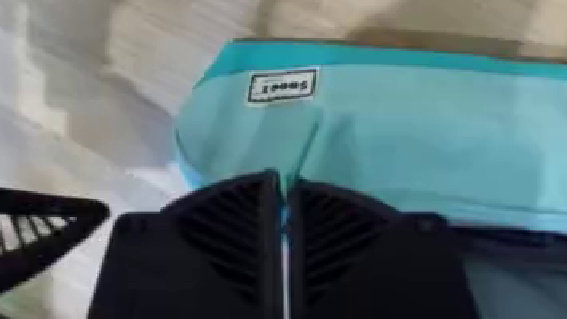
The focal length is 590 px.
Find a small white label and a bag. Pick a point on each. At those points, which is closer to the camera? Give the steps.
Small white label: pixel (277, 85), depth ≈ 27.1 cm
Bag: pixel (535, 149), depth ≈ 22.3 cm
Depths: 22.3 < 27.1
Closer: bag
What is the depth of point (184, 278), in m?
0.13
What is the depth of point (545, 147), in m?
0.22
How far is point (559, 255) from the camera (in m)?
0.27
